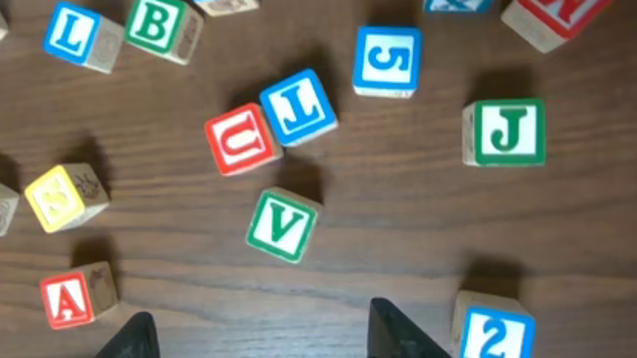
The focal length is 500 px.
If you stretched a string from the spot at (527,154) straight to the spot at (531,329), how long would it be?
8.0 centimeters

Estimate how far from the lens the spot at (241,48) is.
28.2 centimeters

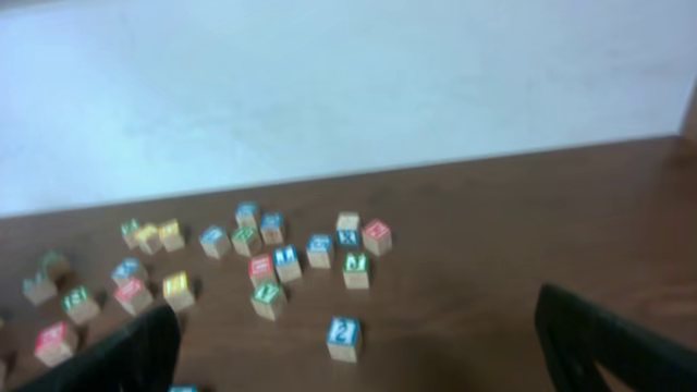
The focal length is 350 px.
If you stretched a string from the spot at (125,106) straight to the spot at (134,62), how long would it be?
8.3 centimeters

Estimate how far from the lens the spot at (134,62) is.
55.9 centimeters

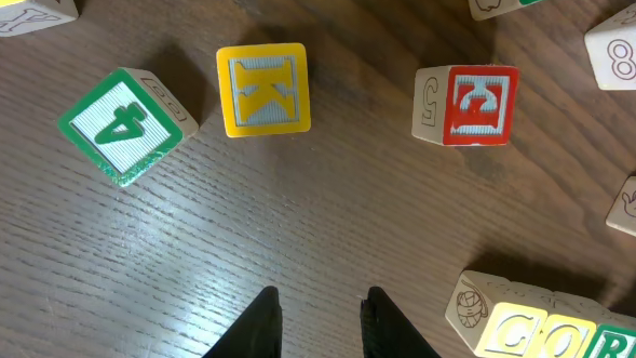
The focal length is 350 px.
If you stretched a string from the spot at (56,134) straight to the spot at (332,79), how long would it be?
11.6 centimeters

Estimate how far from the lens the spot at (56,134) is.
14.2 centimeters

